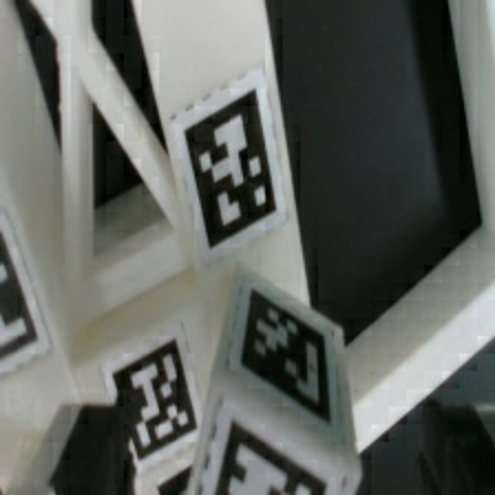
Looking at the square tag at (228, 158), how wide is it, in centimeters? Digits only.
2.5

